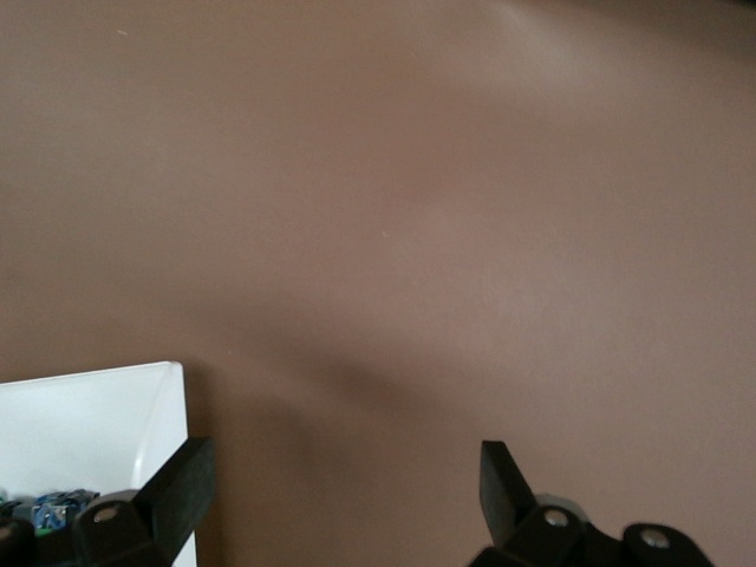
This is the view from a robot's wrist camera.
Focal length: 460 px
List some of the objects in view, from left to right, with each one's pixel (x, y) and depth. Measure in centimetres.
1. blue wrapped candy: [54, 510], 32.0 cm
2. white plastic bin: [111, 430], 33.5 cm

